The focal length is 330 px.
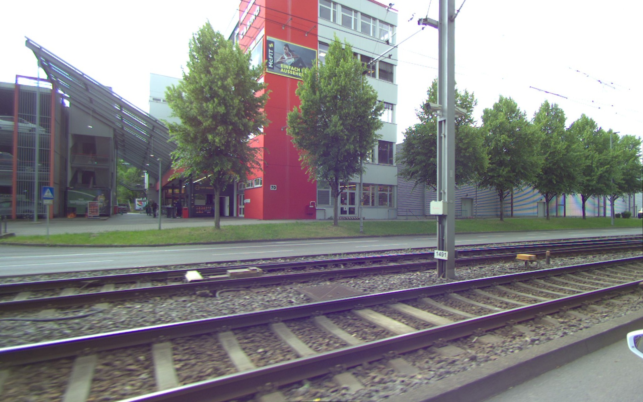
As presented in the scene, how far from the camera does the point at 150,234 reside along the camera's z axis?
57.3ft

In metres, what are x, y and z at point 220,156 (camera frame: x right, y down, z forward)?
(-5.71, -2.50, 18.19)

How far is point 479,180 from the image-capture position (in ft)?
115

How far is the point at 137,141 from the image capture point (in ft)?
136

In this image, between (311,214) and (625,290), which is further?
(311,214)

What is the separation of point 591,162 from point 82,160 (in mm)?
60544

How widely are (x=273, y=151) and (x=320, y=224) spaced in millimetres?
9028

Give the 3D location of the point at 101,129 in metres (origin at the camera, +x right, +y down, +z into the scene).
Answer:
(-24.11, -7.64, 35.69)

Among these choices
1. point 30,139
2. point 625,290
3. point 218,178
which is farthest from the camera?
point 30,139

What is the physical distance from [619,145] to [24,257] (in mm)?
56293

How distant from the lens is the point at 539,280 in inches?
265

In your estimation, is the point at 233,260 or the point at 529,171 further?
the point at 529,171

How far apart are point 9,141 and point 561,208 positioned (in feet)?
239

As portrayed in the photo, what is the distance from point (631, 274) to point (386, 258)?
5.56 m

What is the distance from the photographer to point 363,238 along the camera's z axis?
18510 millimetres

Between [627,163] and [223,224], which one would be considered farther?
[627,163]

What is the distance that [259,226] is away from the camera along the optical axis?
21.4 metres

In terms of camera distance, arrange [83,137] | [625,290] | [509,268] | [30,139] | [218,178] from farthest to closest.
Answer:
[83,137]
[30,139]
[218,178]
[509,268]
[625,290]

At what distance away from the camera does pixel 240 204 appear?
112ft

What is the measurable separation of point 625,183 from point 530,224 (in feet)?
85.8

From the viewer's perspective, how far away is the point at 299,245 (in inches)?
531

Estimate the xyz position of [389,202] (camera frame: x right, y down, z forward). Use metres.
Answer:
(7.18, -0.08, 36.16)

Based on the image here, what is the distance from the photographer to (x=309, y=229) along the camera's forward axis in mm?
21789
